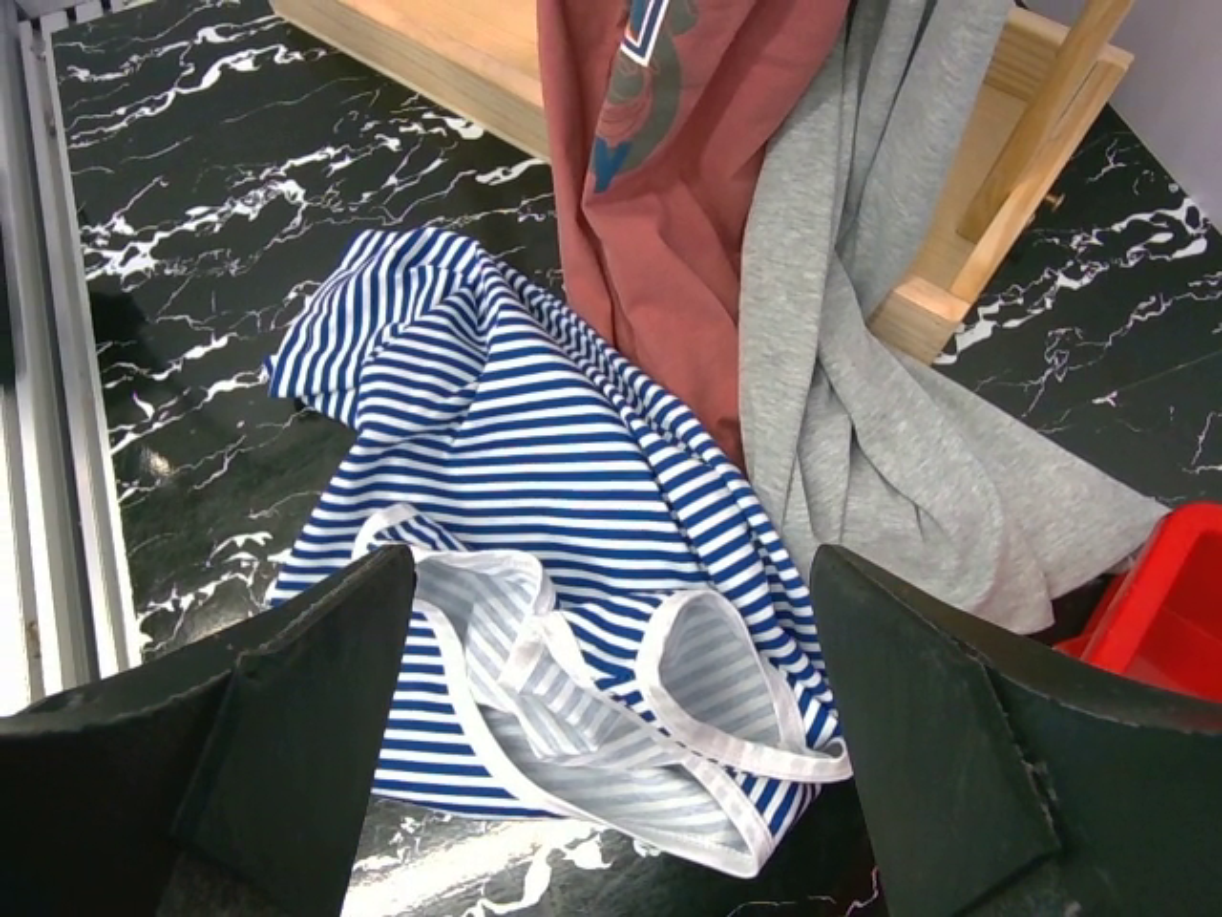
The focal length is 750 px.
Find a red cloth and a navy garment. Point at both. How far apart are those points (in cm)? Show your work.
Red cloth: at (669, 94), depth ≈ 32.7 cm
Navy garment: at (613, 667), depth ≈ 32.5 cm
Gap across the image ≈ 25.2 cm
Depth gap = 32.7 − 32.5 = 0.2 cm
Distance = √(gap across the image² + depth gap²) = √(25.2² + 0.2²) = 25.2 cm
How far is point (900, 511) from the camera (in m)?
0.378
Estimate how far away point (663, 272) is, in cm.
38.1
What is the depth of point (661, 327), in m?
0.391
